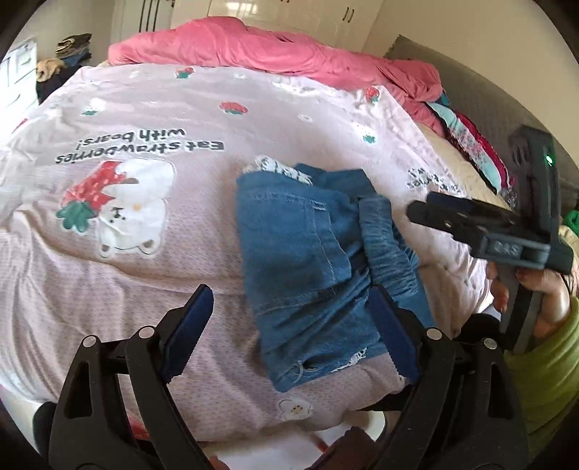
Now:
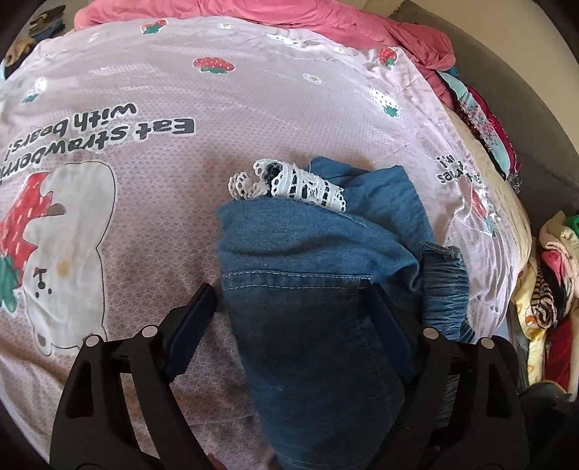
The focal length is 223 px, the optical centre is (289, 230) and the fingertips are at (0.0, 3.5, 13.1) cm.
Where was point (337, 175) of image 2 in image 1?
[311, 173]
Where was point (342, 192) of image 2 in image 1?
[310, 178]
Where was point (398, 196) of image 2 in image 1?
[352, 182]
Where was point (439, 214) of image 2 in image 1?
[402, 206]
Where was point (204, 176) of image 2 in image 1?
[230, 172]
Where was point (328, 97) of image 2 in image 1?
[316, 131]
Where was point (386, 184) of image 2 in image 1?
[345, 177]
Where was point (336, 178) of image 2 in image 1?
[310, 175]
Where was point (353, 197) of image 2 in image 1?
[319, 182]
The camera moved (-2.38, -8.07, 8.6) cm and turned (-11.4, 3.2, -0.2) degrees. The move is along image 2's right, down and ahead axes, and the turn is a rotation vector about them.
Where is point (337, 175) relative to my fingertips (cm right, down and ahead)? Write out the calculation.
Same point in image 1: (311, 173)
Lens distortion: small
Without the rotation = (311, 173) rotated by (11.4, -3.2, 0.2) degrees = (300, 123)
Disparity in y = 123 − 175 = -52 px
Pixels from centre = 123 − 230 = -107 px
Depth = (focal length × move down − pixels from centre × move ahead) ÷ disparity = (223 × (-8.07) − (-107) × 8.6) ÷ (-52) = (-1799.61 − (-920.2)) ÷ (-52) = -879.41 ÷ (-52) = 16.9 cm
Right of the camera ≈ 3.8 cm
Down from the camera ≈ -4.3 cm
Offset = (right, down, depth) − fingertips = (3.8, -4.3, 16.9) − (0.0, 3.5, 13.1) = (3.8, -7.8, 3.8) cm
Between the fingers? no
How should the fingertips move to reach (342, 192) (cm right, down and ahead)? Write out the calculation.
Same point in image 1: (310, 178)
Lens distortion: small
Without the rotation = (310, 178) rotated by (11.4, -3.2, 0.2) degrees = (299, 129)
Disparity in y = 129 − 192 = -63 px
Pixels from centre = 129 − 230 = -101 px
Depth = (focal length × move down − pixels from centre × move ahead) ÷ disparity = (223 × (-8.07) − (-101) × 8.6) ÷ (-63) = (-1799.61 − (-868.6)) ÷ (-63) = -931.01 ÷ (-63) = 14.8 cm
Right of the camera = (x − centre x) × depth ÷ focal length = (342 − 289) × 14.8 ÷ 223 = 3.5 cm
Down from the camera = (y − centre y) × depth ÷ focal length = (192 − 230) × 14.8 ÷ 223 = -2.5 cm
Offset = (right, down, depth) − fingertips = (3.5, -2.5, 14.8) − (0.0, 3.5, 13.1) = (3.5, -6.0, 1.7) cm
Between the fingers? no
